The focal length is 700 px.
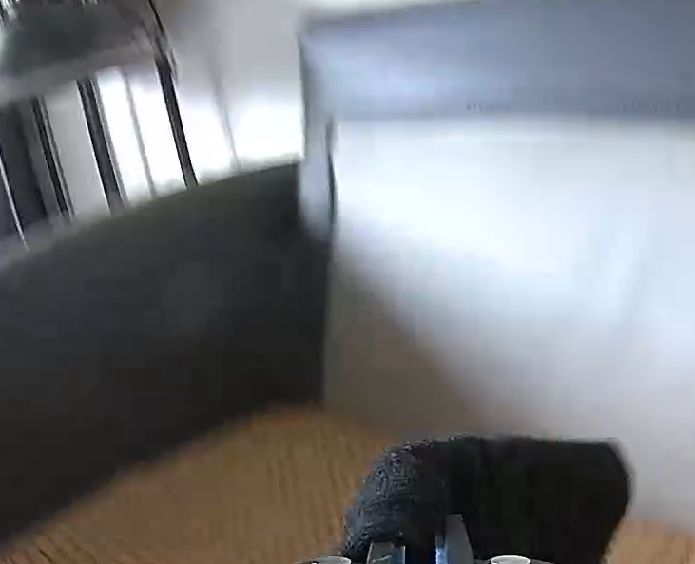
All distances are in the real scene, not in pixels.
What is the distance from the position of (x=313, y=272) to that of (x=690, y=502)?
0.467 metres

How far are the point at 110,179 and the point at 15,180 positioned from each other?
1.055 ft

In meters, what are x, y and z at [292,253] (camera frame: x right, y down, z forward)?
(-0.063, -0.033, 0.814)

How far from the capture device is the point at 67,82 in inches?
35.76

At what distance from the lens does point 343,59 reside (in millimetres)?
747

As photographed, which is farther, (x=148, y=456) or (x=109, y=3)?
(x=109, y=3)

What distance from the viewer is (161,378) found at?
72.5 cm

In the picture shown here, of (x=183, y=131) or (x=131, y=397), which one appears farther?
(x=183, y=131)

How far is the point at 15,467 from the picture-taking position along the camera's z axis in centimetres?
62.2

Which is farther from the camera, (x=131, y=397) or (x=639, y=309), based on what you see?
(x=131, y=397)

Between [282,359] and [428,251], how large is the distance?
22.4 cm

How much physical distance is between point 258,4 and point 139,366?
49.6 centimetres

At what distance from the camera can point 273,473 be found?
2.253 ft

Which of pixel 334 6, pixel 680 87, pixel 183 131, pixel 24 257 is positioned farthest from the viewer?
pixel 183 131

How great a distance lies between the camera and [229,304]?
0.770 meters

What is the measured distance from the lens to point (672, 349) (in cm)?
52.2

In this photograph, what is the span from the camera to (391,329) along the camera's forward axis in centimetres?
73.9

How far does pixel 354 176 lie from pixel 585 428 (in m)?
0.348

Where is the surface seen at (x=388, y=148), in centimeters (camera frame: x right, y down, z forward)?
(3.9, -13.4, 70.7)

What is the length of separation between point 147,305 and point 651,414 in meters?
0.493

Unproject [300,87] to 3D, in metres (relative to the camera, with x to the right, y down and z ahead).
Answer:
(-0.055, -0.224, 0.802)

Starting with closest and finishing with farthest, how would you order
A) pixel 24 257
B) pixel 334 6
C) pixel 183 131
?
pixel 24 257
pixel 334 6
pixel 183 131

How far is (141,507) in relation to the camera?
0.655 meters
